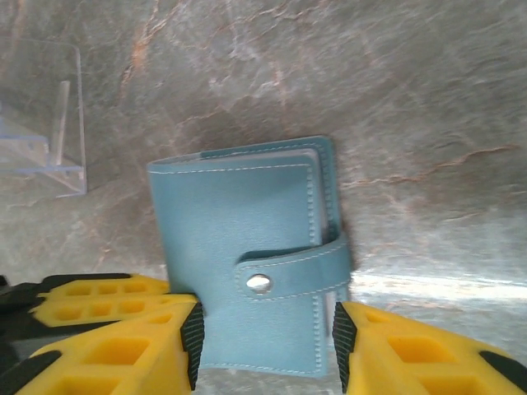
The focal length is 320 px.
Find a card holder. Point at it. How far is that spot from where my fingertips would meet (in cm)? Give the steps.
Where the fingertips would meet: at (268, 315), depth ≈ 9.3 cm
Card holder: at (255, 240), depth ≈ 13.5 cm
Ahead = object depth - fingertip depth = 13.5 - 9.3 = 4.2 cm
Right of the fingertips ≈ -0.5 cm
Down from the fingertips ≈ -1.6 cm
Distance = sqrt(ahead^2 + right^2 + down^2) = sqrt(4.2^2 + (-0.5)^2 + (-1.6)^2) = 4.5 cm
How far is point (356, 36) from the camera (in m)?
0.12
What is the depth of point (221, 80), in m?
0.15
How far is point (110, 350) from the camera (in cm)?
7.0
